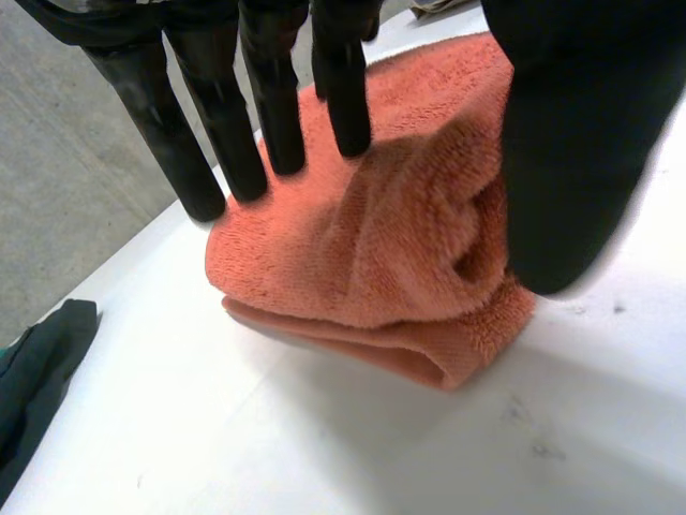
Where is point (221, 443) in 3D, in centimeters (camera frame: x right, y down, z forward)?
(-5.9, 8.8, 20.1)

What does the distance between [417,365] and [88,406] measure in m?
0.262

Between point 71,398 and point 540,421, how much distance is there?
34.3 centimetres

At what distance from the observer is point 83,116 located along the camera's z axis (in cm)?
60.7

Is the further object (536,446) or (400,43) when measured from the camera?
(400,43)

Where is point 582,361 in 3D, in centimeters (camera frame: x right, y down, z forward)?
(7.9, 3.3, 13.8)

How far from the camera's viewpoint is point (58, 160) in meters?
0.598

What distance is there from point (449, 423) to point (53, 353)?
36.1 cm

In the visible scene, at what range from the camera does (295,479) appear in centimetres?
16.5

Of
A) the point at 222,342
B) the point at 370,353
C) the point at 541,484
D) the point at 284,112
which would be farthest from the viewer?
the point at 222,342

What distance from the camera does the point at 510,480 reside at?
124mm

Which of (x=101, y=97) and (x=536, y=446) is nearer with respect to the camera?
(x=536, y=446)

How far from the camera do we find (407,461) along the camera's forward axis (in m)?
0.145

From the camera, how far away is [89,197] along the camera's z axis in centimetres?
62.7

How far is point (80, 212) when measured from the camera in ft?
2.044

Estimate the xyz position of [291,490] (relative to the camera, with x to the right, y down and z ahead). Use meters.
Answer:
(-0.021, 0.089, 0.162)

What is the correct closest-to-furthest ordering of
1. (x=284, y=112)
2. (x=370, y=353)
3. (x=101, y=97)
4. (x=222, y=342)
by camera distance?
(x=284, y=112), (x=370, y=353), (x=222, y=342), (x=101, y=97)

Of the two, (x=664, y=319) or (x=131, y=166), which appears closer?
(x=664, y=319)

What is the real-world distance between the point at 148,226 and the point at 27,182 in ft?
0.539

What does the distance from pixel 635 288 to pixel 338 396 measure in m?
0.122

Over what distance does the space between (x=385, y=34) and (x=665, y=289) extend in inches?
28.77

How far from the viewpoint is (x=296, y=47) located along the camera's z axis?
0.783m

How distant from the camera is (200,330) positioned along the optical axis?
0.293m
